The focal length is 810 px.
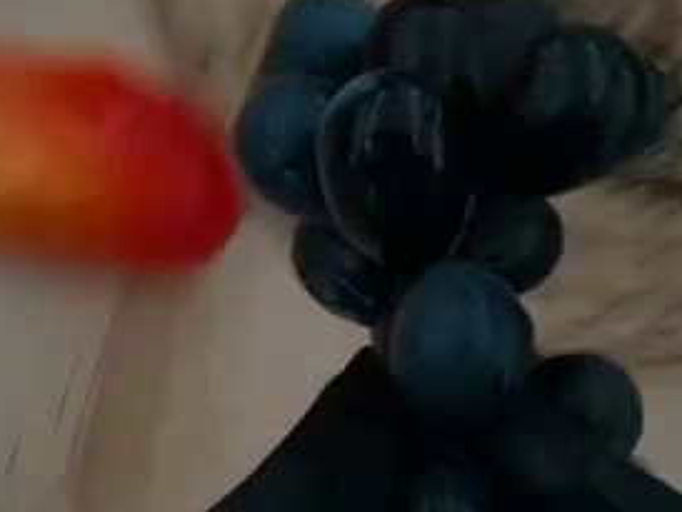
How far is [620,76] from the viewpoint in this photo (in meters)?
0.097

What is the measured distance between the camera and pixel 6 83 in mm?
220

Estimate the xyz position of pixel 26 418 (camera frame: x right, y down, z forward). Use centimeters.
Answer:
(-9.8, 5.1, 25.3)

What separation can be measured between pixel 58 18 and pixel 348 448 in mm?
253

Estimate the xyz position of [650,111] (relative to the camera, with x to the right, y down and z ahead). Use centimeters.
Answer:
(3.9, -1.8, 10.1)

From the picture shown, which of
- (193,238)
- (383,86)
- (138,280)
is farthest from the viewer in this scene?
(138,280)

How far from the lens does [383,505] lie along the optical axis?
0.068m

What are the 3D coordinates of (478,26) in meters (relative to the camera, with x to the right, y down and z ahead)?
(0.017, -0.029, 0.102)

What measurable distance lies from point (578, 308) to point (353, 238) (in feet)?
0.743

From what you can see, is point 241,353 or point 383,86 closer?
point 383,86

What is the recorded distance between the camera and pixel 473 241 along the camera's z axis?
0.100 meters

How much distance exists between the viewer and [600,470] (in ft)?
0.231

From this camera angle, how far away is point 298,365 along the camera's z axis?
28.2cm

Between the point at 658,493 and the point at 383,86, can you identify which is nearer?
the point at 658,493

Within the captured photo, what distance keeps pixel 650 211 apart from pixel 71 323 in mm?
225

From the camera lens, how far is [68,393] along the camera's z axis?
0.258 metres

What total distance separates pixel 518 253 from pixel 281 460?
4.5 centimetres

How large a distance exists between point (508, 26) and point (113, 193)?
14.8cm

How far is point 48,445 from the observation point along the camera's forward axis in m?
0.253

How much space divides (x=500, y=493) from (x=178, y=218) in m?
0.174

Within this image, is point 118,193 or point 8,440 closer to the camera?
point 118,193

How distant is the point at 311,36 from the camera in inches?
4.46

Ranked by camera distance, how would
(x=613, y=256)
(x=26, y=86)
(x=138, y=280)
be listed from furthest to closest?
(x=613, y=256) → (x=138, y=280) → (x=26, y=86)
